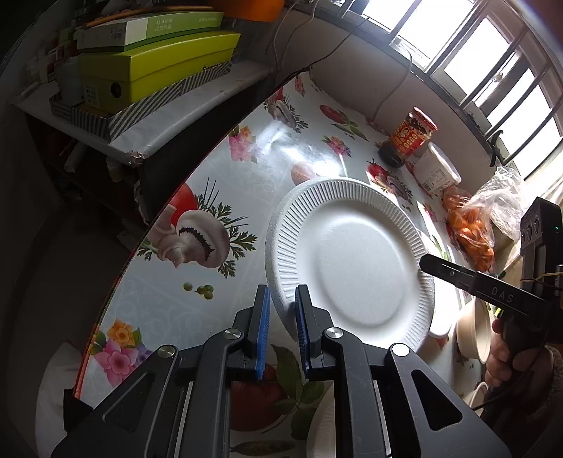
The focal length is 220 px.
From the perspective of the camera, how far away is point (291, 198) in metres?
0.156

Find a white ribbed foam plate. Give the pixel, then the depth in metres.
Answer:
(352, 253), 0.173 metres

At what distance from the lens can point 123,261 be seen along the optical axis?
657 mm

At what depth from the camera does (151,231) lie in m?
0.158

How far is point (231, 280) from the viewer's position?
0.587 ft

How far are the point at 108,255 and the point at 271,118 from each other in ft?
2.555

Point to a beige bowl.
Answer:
(474,331)

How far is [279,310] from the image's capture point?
0.122m

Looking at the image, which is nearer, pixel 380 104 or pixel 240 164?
pixel 240 164

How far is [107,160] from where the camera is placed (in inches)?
15.19

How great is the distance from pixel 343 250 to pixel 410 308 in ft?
0.276

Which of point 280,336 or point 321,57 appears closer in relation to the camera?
point 280,336

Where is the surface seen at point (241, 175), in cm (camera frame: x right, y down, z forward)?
(-4.2, -6.8, 23.3)

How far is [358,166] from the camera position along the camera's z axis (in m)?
0.338

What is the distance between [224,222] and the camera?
201 mm

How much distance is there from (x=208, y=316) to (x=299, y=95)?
42.4cm

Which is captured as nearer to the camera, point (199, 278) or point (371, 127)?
point (199, 278)

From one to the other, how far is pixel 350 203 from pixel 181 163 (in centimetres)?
30.4

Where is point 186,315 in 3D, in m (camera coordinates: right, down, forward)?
(-0.074, 0.062, 0.152)
